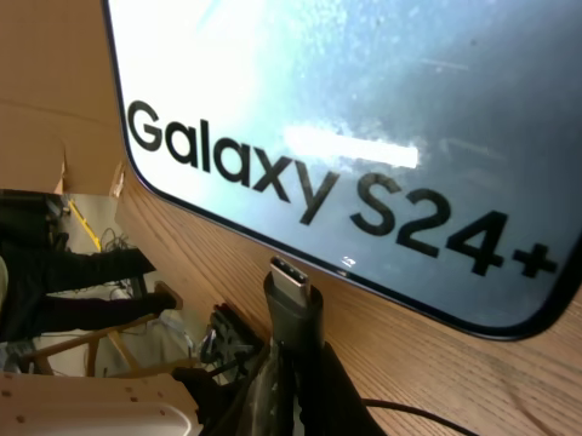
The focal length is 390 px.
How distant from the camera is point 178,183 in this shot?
6.6 cm

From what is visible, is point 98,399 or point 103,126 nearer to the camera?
point 98,399

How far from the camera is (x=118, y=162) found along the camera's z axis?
80.5cm

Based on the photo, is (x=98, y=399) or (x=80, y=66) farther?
(x=80, y=66)

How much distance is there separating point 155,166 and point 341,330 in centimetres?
39.9

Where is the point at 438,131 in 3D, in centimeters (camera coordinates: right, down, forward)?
(1.6, -0.9, 4.2)

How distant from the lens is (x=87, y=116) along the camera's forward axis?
2.407 ft

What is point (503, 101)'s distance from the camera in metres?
0.038

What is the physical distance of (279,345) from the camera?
8.8 cm

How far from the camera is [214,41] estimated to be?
52mm

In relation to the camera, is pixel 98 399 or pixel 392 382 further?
pixel 392 382

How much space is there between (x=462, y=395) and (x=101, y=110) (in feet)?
2.422

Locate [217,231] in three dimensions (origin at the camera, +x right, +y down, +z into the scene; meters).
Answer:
(-0.109, 0.021, 0.598)

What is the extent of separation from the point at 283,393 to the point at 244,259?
491 mm

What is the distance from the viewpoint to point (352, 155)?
0.048 meters

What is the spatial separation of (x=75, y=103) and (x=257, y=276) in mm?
476

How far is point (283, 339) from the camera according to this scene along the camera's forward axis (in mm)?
86
